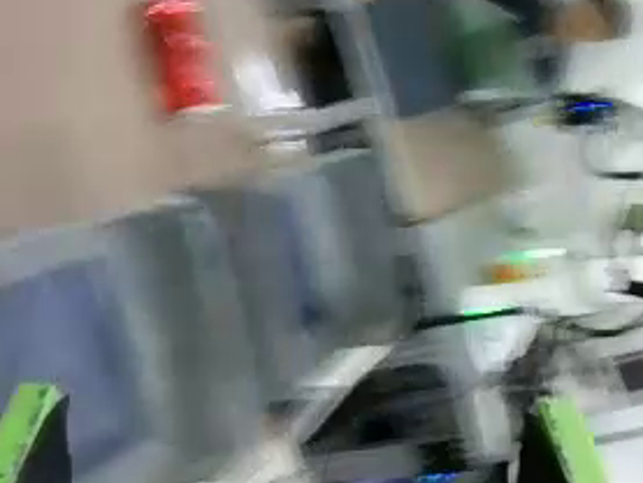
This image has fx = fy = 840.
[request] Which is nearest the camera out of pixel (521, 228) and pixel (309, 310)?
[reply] pixel (309, 310)
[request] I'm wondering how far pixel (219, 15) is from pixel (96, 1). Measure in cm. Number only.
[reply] 23.4
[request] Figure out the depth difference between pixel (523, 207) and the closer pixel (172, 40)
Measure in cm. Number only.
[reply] 210.1
